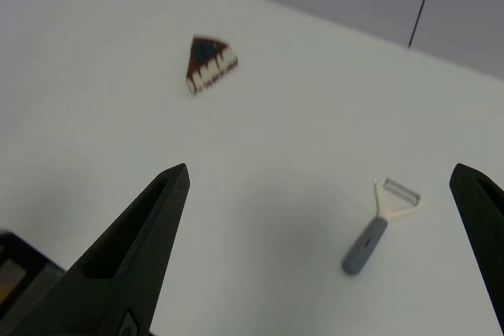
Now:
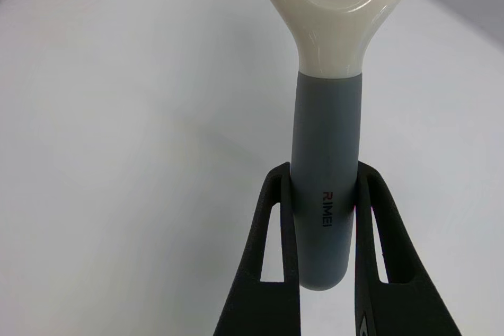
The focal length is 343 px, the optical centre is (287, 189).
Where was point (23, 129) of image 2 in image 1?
[221, 143]
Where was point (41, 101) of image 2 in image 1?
[228, 131]
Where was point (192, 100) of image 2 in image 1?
[298, 123]
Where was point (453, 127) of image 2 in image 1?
[447, 120]
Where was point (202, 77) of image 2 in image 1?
[302, 113]
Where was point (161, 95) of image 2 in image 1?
[283, 122]
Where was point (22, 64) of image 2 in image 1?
[220, 117]
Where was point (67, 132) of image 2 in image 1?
[240, 142]
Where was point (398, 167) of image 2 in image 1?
[415, 143]
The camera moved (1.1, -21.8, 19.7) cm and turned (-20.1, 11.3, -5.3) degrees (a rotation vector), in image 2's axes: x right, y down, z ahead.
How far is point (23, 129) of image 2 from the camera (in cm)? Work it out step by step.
Match in image 1: (221, 143)
Lens distortion: small
With the camera's turn undone = (221, 143) rotated by (20.1, -11.3, 5.3) degrees = (145, -10)
Shift in y = -10 - 129 = -139 px
Pixels from centre = -10 - 189 = -199 px
Depth = (focal length * move down - pixels from centre * move ahead) / shift = (343 * (-21.8) - (-199) * 19.7) / (-139) = (-7477.4 - (-3920.3)) / (-139) = -3557.1 / (-139) = 25.6 cm
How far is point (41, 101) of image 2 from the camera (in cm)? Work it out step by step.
Match in image 1: (228, 131)
Lens distortion: small
With the camera's turn undone = (228, 131) rotated by (20.1, -11.3, 5.3) degrees = (153, -25)
Shift in y = -25 - 101 = -126 px
Pixels from centre = -25 - 189 = -214 px
Depth = (focal length * move down - pixels from centre * move ahead) / shift = (343 * (-21.8) - (-214) * 19.7) / (-126) = (-7477.4 - (-4215.8)) / (-126) = -3261.6 / (-126) = 25.9 cm
